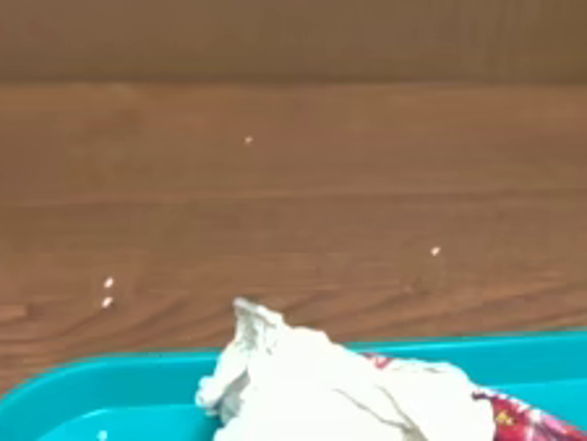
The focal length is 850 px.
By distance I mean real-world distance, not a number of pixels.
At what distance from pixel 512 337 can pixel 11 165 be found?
30.8 cm

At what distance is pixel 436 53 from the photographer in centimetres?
61.0

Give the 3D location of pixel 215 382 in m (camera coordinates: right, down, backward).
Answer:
(-0.026, 0.055, -0.300)

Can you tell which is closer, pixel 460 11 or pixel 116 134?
pixel 116 134

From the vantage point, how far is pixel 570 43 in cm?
60.8

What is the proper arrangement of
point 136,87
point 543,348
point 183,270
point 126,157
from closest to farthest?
point 543,348 → point 183,270 → point 126,157 → point 136,87

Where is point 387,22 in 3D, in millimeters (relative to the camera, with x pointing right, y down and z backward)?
(68, -141, -596)

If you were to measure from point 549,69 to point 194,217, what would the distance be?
0.31 metres

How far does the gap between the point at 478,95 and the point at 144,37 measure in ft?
0.78

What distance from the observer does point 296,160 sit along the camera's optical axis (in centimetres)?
51.5

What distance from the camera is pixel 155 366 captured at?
1.104 feet

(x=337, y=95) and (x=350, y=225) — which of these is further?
(x=337, y=95)

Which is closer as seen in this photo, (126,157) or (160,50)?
(126,157)

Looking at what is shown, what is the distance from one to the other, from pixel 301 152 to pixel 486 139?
0.399 feet

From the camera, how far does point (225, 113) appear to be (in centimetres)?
57.0

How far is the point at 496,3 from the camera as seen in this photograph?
59.0cm

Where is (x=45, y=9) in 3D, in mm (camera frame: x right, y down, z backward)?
(-164, -142, -587)

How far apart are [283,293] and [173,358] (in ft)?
0.27

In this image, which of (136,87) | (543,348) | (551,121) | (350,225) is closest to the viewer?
(543,348)

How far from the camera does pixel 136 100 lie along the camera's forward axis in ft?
1.92

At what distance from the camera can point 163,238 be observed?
1.459ft

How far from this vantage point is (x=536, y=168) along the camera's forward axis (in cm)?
51.1

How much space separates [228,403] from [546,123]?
1.156 feet
